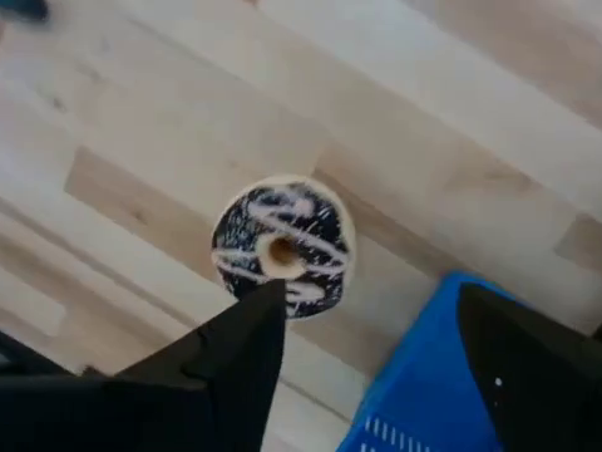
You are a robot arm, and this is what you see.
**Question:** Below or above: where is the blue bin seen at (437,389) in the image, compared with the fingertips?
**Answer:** The blue bin seen at (437,389) appears below the fingertips in the image.

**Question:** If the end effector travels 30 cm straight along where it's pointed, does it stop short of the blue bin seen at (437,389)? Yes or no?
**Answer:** no

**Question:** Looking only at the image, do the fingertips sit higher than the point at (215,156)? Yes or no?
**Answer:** No.

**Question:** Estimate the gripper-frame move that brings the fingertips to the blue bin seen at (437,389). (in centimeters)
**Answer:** It's 6.3 cm to the right, 15.6 cm down and 13.9 cm forward in the gripper's frame.

